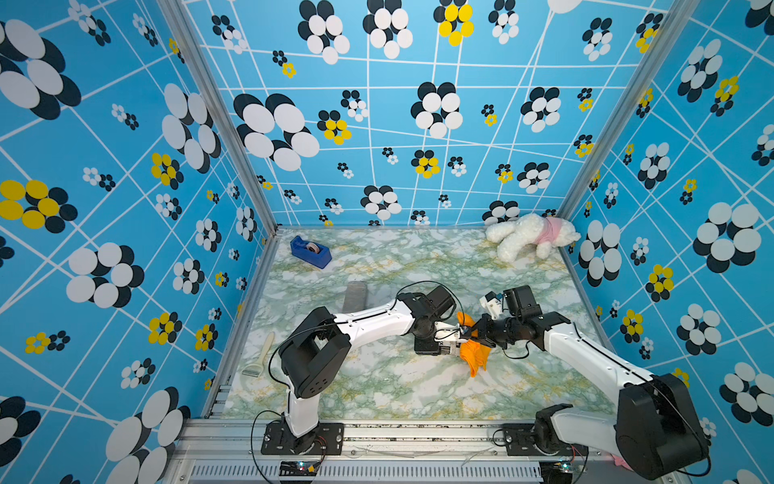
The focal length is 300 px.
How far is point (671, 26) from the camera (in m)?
0.711
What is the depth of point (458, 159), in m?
1.033
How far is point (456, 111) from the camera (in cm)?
91.0
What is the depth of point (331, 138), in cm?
97.9
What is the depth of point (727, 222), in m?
0.622
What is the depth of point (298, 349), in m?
0.500
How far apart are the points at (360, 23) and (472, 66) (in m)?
0.322
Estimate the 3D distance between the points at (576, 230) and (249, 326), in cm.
120.0
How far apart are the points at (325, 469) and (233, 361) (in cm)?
42.0
